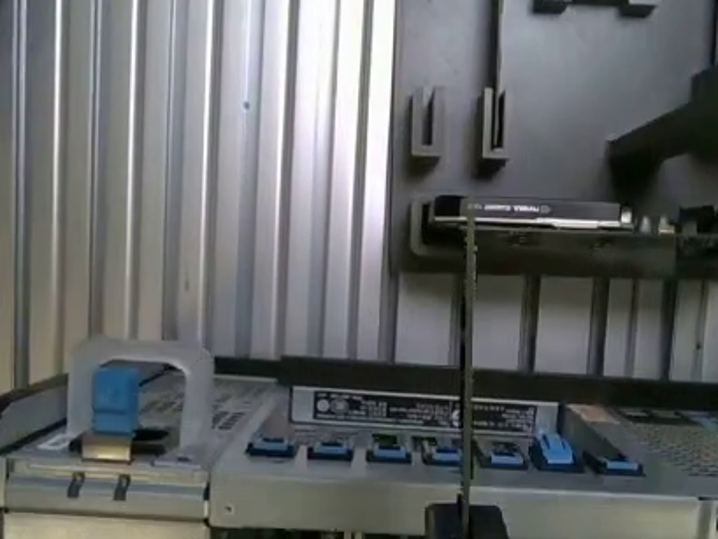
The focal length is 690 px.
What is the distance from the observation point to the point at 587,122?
372 millimetres

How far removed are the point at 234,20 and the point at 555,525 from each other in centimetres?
30.3

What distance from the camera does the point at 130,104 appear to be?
1.258 feet

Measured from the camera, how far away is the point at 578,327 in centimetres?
38.1

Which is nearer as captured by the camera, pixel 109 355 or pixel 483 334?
pixel 109 355

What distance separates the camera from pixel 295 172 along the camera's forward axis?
1.254 feet

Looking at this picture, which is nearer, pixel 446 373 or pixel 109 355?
pixel 109 355

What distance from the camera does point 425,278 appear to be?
0.382 meters

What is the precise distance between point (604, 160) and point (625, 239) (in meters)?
0.078

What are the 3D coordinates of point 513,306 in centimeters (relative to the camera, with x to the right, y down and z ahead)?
(8.7, 2.1, 38.2)

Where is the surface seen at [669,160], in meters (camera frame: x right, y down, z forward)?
(0.170, -0.059, 0.371)

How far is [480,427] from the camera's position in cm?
36.1

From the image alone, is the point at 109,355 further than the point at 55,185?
No

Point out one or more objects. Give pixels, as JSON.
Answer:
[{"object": "stick", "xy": [467, 371]}]

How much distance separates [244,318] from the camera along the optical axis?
1.255ft

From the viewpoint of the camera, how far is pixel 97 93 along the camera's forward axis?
38.5cm

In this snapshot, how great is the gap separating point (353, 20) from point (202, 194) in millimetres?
123

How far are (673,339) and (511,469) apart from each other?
0.198 metres
